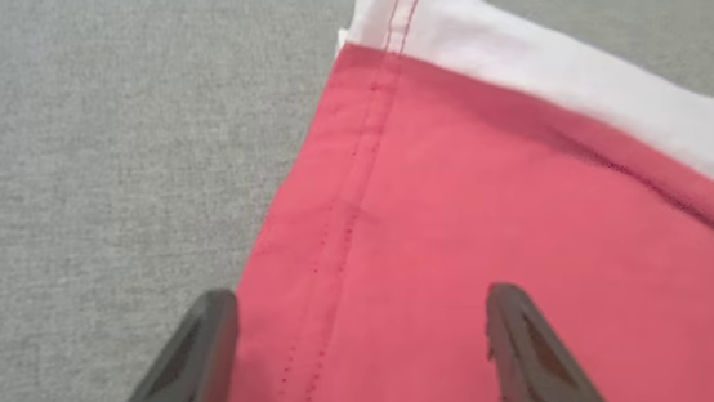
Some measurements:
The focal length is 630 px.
Measure how far the garment located at (695, 340) and the spot at pixel (623, 99) are from each other. 2.5 inches
Give me the range from the camera to the spot at pixel (383, 76). 7.0 inches
What's the camera's distance to the garment located at (695, 340)? 5.1 inches
Depth estimate for the spot at pixel (433, 228), please. 5.8 inches
Work out how far the spot at pixel (661, 312) is from the camera's viewpoint. 5.3 inches
Which of these is closer to the viewer: the spot at pixel (623, 99) or the spot at pixel (139, 369)? the spot at pixel (139, 369)
